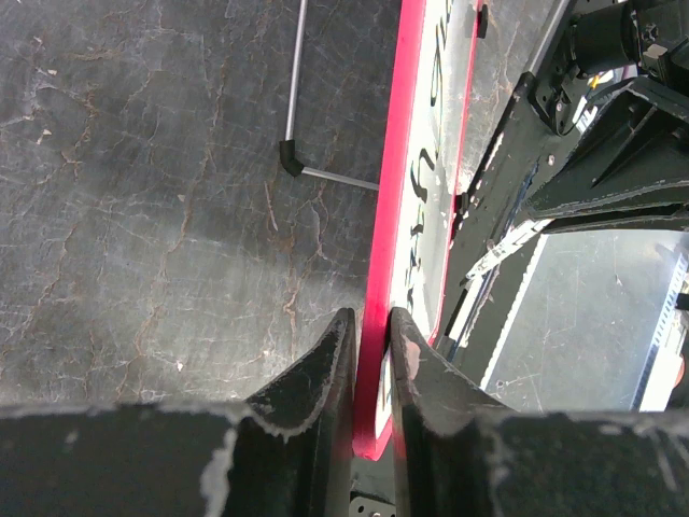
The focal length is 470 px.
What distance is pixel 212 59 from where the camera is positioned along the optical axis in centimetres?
29.7

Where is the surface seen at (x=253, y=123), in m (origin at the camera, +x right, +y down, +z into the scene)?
(-0.060, -0.090, 0.315)

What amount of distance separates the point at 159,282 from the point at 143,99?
0.11m

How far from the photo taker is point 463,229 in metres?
0.43

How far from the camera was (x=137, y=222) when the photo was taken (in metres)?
0.28

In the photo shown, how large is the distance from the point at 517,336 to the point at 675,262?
412 millimetres

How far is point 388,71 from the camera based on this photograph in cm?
37.0

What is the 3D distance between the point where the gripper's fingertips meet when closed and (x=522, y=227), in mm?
148

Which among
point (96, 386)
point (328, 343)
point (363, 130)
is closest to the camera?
point (328, 343)

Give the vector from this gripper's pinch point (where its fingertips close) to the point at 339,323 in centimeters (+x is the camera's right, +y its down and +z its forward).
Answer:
(-1.0, -0.1, -2.1)

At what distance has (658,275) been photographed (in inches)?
26.47

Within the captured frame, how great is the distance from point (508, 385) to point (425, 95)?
421mm

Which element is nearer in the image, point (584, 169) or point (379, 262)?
point (379, 262)

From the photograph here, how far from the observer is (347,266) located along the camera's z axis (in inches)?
14.39

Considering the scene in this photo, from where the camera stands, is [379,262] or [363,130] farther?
[363,130]

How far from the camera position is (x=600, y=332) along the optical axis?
59.2cm

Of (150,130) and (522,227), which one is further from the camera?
(150,130)

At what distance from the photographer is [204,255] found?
30.5cm

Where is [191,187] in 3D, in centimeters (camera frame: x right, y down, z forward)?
(-9.5, -4.4, 29.8)

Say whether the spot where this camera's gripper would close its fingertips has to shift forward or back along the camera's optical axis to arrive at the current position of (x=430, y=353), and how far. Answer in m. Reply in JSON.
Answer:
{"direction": "back", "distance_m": 0.047}

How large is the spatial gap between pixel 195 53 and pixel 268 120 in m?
0.06

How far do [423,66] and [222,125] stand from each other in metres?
0.20

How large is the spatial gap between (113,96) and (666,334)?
801 mm

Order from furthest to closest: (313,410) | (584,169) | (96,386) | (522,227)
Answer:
(96,386), (522,227), (584,169), (313,410)

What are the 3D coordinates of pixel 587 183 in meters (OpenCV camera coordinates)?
(0.125, -0.039, 0.231)

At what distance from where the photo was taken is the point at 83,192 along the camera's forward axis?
0.876 feet

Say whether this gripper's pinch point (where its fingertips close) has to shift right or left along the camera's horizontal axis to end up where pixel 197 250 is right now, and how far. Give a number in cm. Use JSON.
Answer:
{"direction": "left", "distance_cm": 10.2}
